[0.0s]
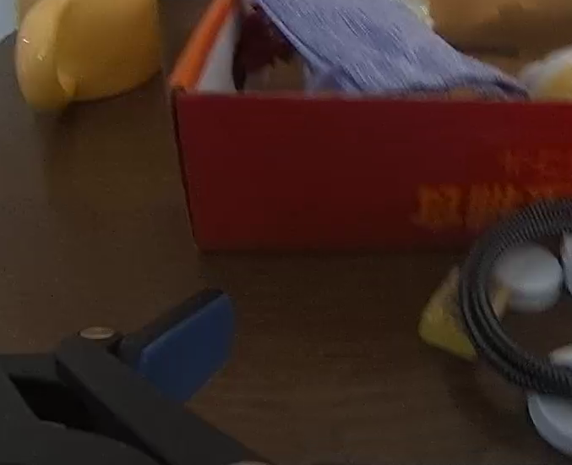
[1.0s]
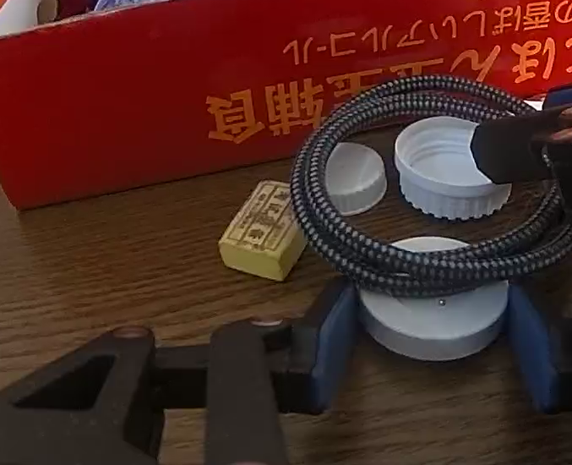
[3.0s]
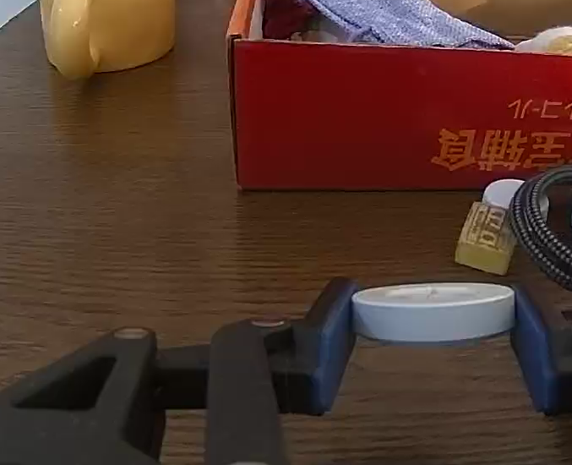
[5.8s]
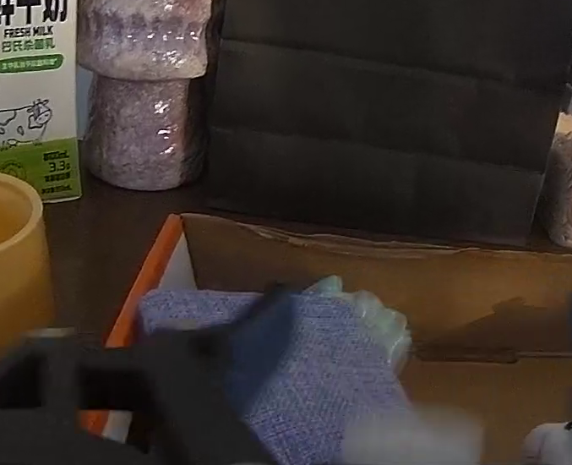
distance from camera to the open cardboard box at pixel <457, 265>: 32.1 cm
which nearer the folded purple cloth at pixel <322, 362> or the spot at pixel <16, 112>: The folded purple cloth at pixel <322, 362>
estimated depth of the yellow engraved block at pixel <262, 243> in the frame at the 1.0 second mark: 18.8 cm
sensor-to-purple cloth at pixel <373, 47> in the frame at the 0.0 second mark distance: 25.9 cm
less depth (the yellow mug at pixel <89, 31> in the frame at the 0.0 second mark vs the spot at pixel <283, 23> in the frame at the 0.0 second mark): The spot at pixel <283, 23> in the frame at the 0.0 second mark
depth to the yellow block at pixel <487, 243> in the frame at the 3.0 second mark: 23.4 cm
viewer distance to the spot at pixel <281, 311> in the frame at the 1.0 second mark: 18.3 cm
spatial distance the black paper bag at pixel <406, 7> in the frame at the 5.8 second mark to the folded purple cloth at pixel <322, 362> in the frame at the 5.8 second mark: 28.6 cm
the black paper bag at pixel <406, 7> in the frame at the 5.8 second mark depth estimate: 41.9 cm
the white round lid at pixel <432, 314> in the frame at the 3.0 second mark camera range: 12.3 cm
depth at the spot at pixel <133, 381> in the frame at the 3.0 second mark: 8.8 cm
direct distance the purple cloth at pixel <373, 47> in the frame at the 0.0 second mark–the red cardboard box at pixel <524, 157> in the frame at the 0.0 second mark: 8.3 cm
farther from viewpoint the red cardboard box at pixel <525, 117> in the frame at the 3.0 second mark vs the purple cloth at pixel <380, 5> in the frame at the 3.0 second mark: The purple cloth
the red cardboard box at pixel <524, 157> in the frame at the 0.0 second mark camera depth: 22.0 cm
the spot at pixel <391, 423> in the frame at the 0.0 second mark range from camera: 18.9 cm
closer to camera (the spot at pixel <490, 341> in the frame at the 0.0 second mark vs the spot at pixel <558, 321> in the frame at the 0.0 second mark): The spot at pixel <490, 341> in the frame at the 0.0 second mark
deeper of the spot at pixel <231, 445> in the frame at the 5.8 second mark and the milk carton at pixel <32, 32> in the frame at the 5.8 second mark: The milk carton at pixel <32, 32> in the frame at the 5.8 second mark
